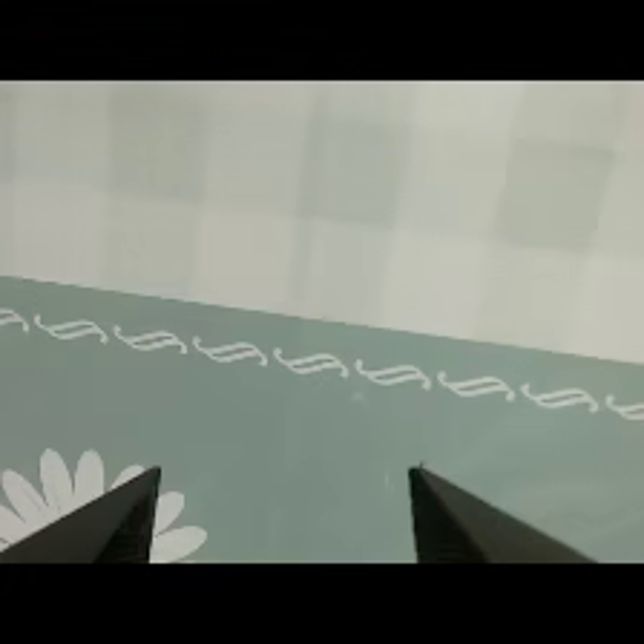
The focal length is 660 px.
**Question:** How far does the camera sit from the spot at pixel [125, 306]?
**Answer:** Its depth is about 0.302 metres.

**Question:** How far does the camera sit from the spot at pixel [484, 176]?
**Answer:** Its depth is about 0.276 metres.

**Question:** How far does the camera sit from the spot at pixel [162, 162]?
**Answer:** Its depth is about 0.283 metres.

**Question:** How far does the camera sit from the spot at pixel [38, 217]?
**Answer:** Its depth is about 0.292 metres.

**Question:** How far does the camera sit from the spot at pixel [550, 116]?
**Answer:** Its depth is about 0.270 metres.

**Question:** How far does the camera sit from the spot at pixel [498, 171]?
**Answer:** Its depth is about 0.275 metres.

